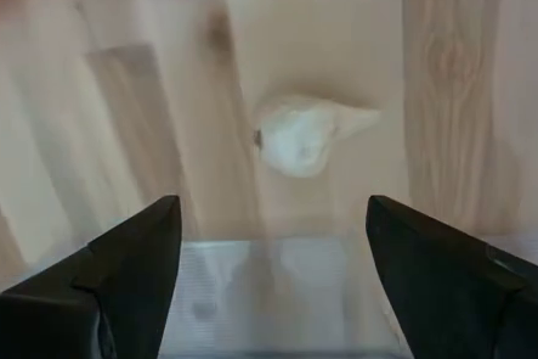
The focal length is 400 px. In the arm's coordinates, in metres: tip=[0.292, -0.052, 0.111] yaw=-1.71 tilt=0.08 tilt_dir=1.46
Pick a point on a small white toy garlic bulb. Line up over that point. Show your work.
Small white toy garlic bulb: pixel (304, 135)
Where the gripper would land: (274, 126)
Gap right in the picture ≈ 0.015 m
Gap up in the picture ≈ -0.004 m
Picture right, in the arm's axes = (cos(yaw), sin(yaw)) = (cos(-1.71), sin(-1.71)) = (-0.139, -0.990)
Picture up, in the arm's axes = (-sin(yaw), cos(yaw)) = (0.990, -0.139)
Move = gap right × picture right + gap up × picture up = 0.015 × (-0.139, -0.990) + (-0.004) × (0.990, -0.139) = (-0.006, -0.014) m
Goal = tip + move = (0.292, -0.052) + (-0.006, -0.014) = (0.286, -0.066) m
Length of the move = √((-0.006)² + (-0.014)²) = 0.015 m
Lined up before moving (within 0.02 m)? 0.015 < 0.02, so yes
